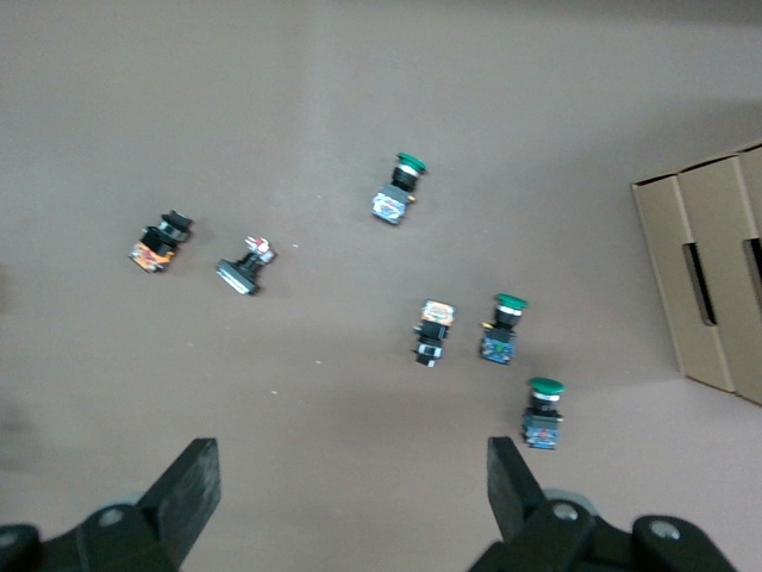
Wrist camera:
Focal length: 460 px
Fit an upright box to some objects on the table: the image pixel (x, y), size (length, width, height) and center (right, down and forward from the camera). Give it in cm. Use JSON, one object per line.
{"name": "beige cardboard box", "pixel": [699, 350], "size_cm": [23.1, 2.2, 7.1], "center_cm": [33.0, -0.4, 50.9]}

